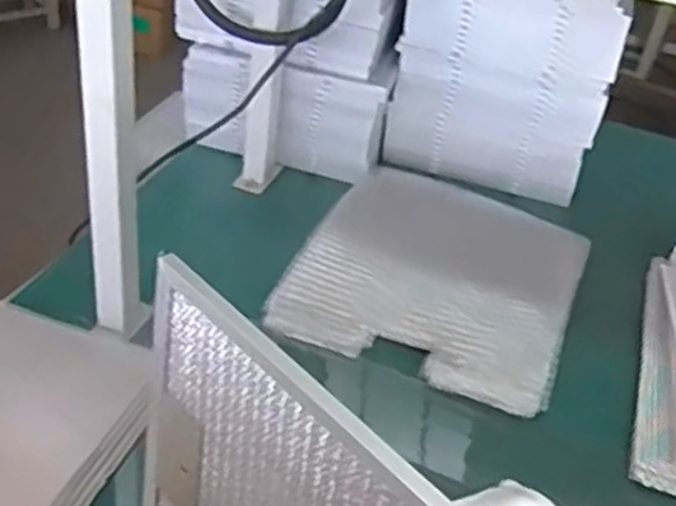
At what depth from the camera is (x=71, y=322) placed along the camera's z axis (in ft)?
2.681

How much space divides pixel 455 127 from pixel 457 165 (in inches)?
2.12

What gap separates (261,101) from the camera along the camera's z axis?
98.4 centimetres

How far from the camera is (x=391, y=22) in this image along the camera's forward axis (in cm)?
100.0

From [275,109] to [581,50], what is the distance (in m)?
0.365

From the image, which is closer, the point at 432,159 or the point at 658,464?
the point at 658,464

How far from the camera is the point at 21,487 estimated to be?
2.301ft

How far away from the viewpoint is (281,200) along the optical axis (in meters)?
1.065

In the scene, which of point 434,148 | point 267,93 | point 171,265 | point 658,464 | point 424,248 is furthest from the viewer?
point 434,148

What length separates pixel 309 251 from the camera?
0.876 metres

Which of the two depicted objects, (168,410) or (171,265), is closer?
(171,265)

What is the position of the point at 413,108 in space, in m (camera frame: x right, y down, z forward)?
(0.097, -0.188, 1.065)

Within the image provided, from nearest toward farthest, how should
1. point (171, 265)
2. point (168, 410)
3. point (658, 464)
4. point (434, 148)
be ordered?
point (171, 265) → point (168, 410) → point (658, 464) → point (434, 148)

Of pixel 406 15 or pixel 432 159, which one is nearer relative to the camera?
pixel 406 15

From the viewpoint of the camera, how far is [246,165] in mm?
1037

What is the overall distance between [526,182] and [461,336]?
1.097 ft

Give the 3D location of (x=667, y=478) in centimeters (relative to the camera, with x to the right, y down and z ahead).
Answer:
(28.1, 19.3, 70.9)

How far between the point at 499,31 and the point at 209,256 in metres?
0.463

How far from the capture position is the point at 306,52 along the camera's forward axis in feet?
3.168

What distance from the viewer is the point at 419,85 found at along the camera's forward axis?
1043 millimetres

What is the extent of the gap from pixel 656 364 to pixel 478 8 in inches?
17.76

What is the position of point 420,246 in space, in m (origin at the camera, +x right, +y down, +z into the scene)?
(0.089, -0.008, 0.881)

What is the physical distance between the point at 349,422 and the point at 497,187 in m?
0.743
